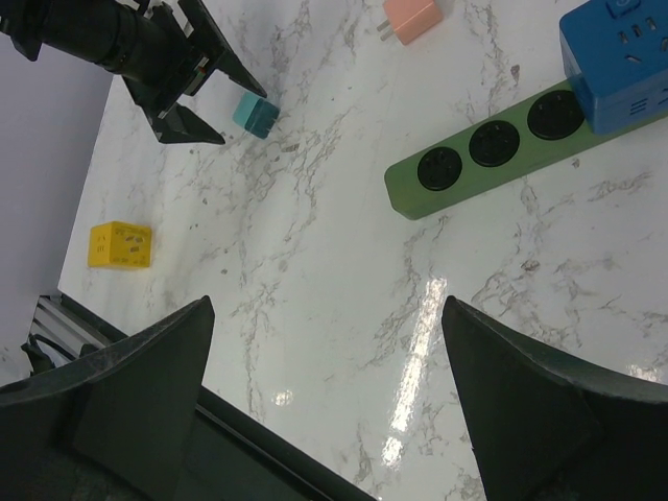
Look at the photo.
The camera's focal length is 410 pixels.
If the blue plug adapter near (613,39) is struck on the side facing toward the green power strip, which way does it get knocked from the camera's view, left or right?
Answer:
right
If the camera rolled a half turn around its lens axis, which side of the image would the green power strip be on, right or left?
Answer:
left
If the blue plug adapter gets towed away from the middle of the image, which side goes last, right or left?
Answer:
left
